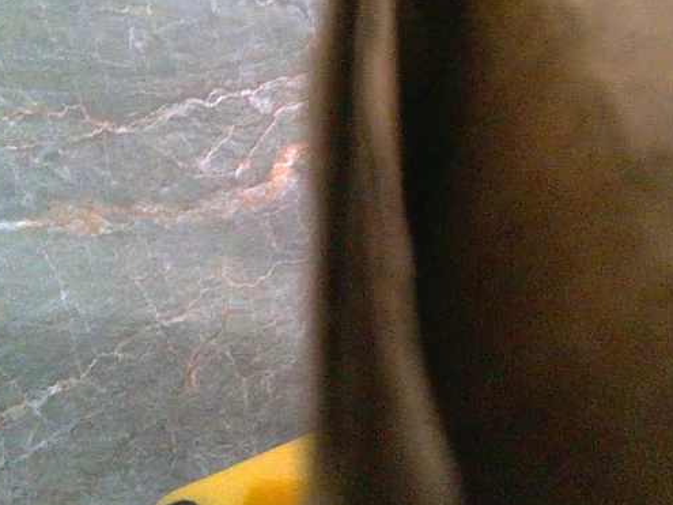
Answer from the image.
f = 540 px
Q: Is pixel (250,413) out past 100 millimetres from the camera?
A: yes
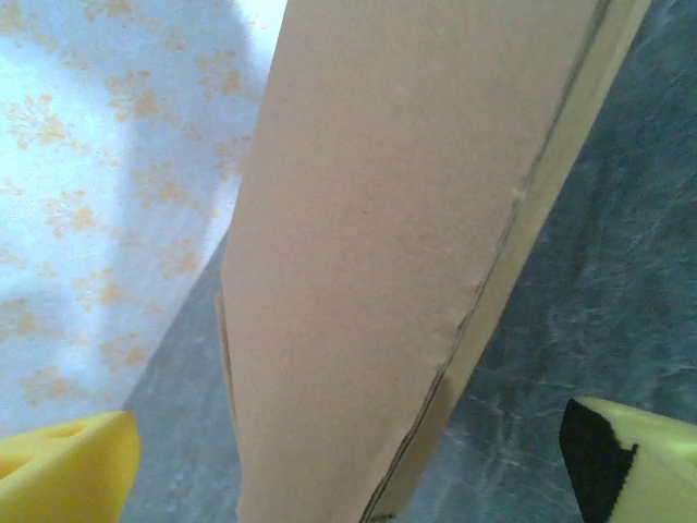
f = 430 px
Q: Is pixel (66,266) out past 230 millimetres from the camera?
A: yes
